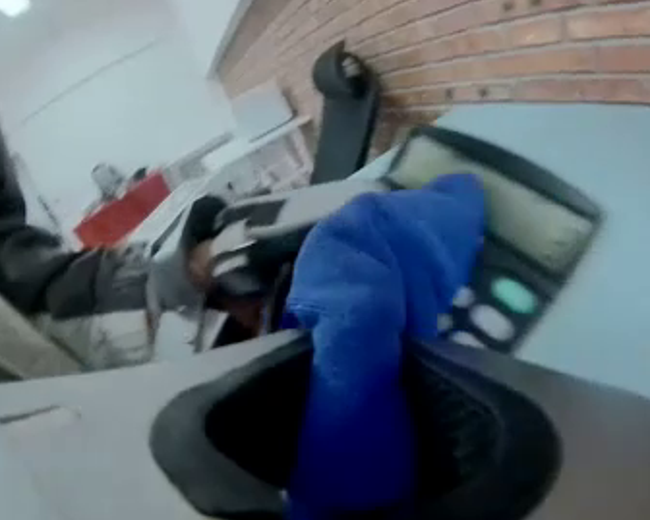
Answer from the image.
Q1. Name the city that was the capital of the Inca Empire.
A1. Cusco

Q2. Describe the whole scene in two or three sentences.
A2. A blue cloth hangs from a dark gripper in the foreground and touches a device with a grey display and round buttons on a pale blue surface. Another arm-like or gripping shape reaches in from the left. Behind them are a brick wall, a white wall and a blurry red object.

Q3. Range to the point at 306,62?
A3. 115.7 centimetres

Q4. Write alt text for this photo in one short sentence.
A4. A gripper holds a blue cloth against a dark device with a screen and buttons.

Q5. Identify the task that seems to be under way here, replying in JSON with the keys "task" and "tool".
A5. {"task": "wiping a device that has a display and buttons with a cloth", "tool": "blue cloth"}

